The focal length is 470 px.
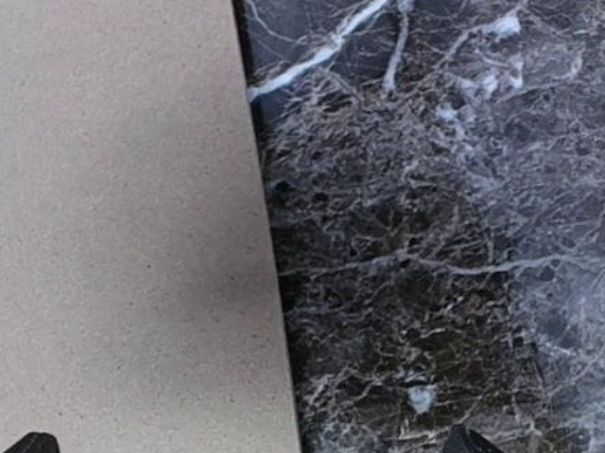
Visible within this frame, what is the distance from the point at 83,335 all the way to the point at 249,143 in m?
0.085

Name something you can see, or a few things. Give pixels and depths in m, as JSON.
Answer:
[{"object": "board", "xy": [55, 212], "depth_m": 0.149}]

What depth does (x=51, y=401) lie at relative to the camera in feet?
0.479

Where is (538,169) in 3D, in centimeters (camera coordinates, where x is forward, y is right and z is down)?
(11.5, 6.3, -1.5)

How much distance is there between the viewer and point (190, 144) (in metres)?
0.137

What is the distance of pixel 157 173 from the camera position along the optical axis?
0.459ft

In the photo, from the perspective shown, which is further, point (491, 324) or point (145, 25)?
point (145, 25)

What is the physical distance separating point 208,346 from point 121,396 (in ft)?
0.125

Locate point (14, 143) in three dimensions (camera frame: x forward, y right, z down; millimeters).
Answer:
(157, -111, -33)

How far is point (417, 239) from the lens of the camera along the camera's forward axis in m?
0.122

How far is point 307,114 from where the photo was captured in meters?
0.131

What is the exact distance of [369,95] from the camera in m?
0.127

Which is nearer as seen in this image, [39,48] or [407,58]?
[407,58]

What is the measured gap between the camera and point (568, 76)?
0.113 m

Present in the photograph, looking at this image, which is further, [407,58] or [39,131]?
[39,131]

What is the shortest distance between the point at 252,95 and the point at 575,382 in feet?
0.403

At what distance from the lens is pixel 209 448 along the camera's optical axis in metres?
0.130

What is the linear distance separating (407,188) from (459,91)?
31mm
